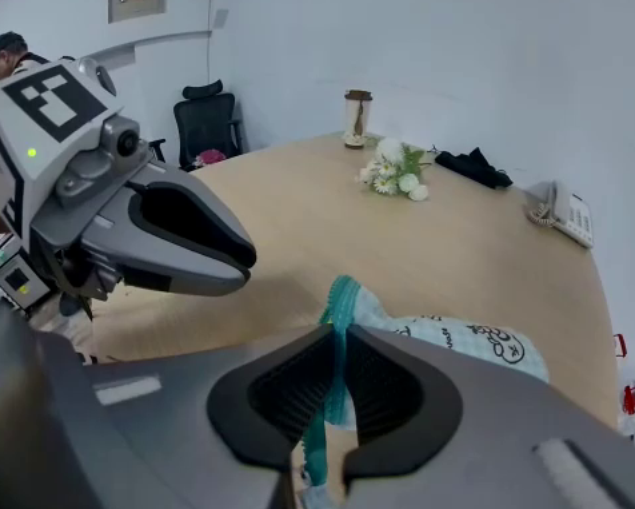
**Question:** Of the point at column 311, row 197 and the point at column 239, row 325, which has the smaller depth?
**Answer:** point at column 239, row 325

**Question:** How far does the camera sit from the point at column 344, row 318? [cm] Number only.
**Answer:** 12

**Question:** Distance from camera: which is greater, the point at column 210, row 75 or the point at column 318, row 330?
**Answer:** point at column 210, row 75

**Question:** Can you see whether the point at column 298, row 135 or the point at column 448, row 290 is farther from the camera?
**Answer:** point at column 298, row 135

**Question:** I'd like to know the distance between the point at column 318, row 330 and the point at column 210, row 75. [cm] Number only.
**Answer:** 246

